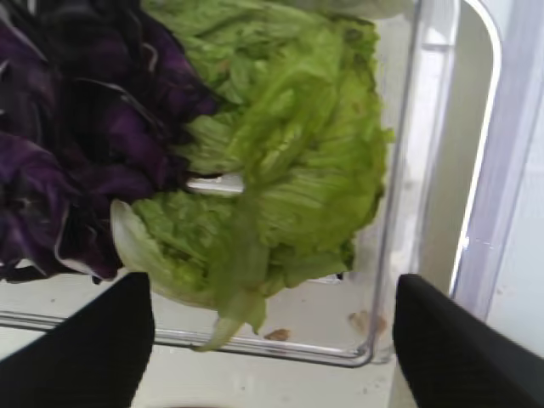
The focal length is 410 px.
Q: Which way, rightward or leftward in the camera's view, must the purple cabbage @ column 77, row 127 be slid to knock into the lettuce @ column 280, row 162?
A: Rightward.
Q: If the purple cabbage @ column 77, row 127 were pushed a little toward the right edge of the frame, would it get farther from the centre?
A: No.
